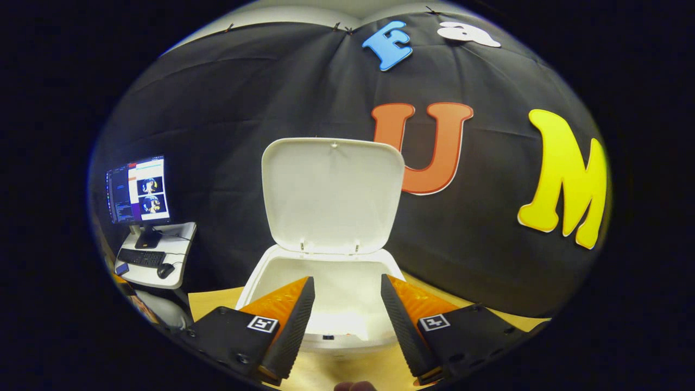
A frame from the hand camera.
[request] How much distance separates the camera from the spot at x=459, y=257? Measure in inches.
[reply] 14.8 inches
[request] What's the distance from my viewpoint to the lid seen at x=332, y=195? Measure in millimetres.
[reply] 234 millimetres
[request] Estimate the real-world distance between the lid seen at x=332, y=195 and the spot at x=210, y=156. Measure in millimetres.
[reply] 881 millimetres
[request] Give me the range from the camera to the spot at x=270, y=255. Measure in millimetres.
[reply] 251 millimetres
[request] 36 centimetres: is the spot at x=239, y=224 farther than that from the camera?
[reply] yes
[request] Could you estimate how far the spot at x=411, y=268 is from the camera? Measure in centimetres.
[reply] 48.8 centimetres
